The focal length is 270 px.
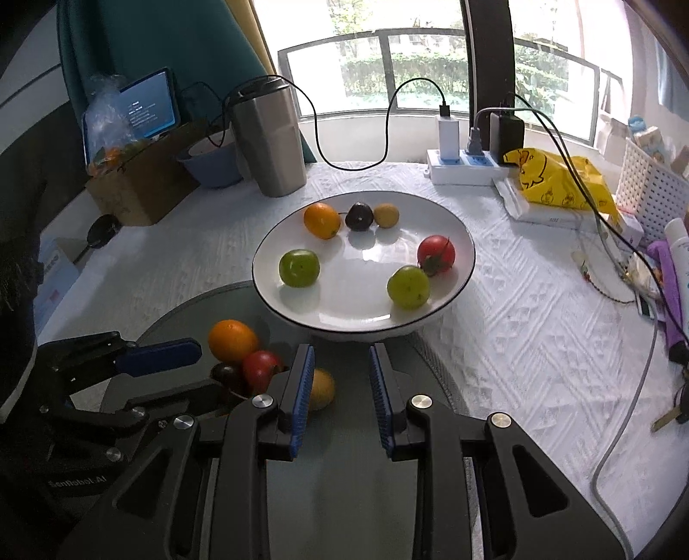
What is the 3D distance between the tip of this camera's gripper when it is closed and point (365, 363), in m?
0.043

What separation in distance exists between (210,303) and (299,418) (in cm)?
19.3

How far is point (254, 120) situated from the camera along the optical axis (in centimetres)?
27.3

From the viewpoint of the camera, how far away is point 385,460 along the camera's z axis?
120mm

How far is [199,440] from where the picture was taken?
0.198 ft

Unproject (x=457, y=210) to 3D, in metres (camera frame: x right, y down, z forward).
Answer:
(0.131, -0.079, 0.267)

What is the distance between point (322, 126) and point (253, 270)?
75.00 inches

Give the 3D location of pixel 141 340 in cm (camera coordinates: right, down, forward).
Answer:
(-20.4, 6.0, 21.1)

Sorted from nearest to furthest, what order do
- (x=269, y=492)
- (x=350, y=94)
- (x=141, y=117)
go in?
1. (x=269, y=492)
2. (x=141, y=117)
3. (x=350, y=94)

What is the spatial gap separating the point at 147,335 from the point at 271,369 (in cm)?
16.8

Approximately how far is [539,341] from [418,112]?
6.136ft

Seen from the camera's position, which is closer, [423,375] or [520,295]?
[423,375]

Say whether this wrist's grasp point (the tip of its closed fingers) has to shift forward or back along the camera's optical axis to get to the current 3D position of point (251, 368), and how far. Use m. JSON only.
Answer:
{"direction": "forward", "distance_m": 0.021}

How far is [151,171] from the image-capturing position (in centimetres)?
35.0

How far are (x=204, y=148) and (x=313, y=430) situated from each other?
18.82 inches

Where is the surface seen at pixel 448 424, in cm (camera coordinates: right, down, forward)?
(3.2, 4.2, 6.5)

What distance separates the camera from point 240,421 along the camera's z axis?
67 millimetres

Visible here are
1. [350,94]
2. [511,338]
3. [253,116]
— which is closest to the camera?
[511,338]

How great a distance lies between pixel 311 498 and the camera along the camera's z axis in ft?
0.359

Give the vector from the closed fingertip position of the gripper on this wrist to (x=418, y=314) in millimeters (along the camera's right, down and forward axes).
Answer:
(50, -15, 37)

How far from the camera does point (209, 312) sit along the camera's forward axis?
0.222 meters

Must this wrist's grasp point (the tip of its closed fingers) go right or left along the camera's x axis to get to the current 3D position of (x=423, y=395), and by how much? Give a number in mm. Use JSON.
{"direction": "right", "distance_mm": 27}

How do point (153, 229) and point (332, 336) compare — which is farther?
point (153, 229)

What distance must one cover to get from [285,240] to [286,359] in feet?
0.379

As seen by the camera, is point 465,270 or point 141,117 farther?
point 141,117

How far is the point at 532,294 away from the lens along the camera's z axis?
0.570ft

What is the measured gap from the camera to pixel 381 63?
1.320 m
